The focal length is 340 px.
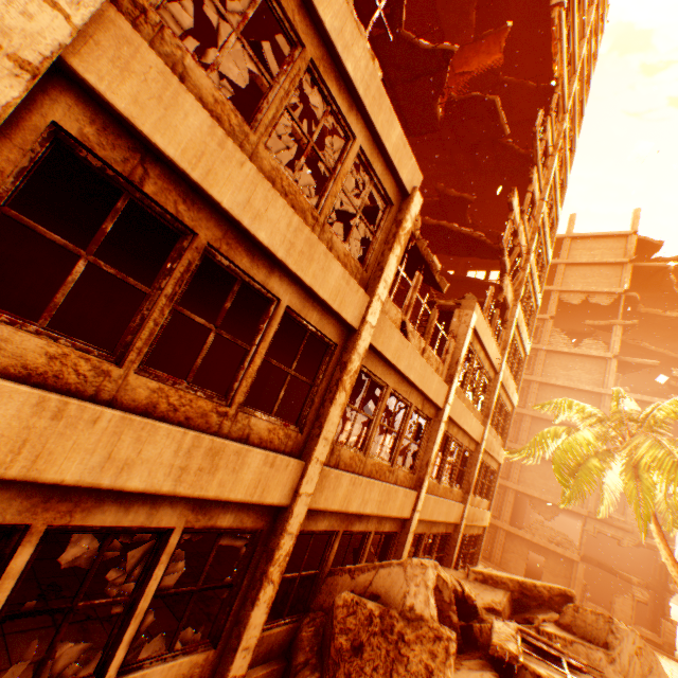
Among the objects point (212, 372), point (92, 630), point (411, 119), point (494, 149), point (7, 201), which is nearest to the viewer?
point (7, 201)

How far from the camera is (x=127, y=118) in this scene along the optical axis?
9.55 feet

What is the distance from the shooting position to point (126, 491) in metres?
3.31

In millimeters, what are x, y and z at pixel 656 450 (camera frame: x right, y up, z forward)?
(10931, -3851, 11680)

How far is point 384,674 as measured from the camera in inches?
179

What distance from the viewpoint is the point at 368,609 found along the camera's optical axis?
5.18m

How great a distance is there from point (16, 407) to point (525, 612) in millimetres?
12432

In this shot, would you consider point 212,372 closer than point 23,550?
No

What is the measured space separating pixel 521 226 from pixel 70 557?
1756cm

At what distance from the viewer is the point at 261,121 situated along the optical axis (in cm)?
411

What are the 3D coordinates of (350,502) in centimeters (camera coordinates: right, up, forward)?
(21, -313, 648)

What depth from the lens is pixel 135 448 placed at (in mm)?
3309

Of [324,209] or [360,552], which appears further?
[360,552]

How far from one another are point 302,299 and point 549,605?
438 inches

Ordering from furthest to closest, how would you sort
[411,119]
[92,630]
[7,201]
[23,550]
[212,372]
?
1. [411,119]
2. [212,372]
3. [92,630]
4. [23,550]
5. [7,201]

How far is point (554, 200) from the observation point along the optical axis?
19625mm

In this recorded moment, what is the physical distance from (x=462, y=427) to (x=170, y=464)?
9.84m

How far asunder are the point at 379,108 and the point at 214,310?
273 inches

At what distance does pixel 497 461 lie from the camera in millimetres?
16609

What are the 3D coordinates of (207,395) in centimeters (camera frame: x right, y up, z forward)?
(-157, -68, 404)

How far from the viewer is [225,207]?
12.2 feet

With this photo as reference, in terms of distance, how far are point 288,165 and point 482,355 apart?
32.2 feet

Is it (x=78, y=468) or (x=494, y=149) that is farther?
(x=494, y=149)
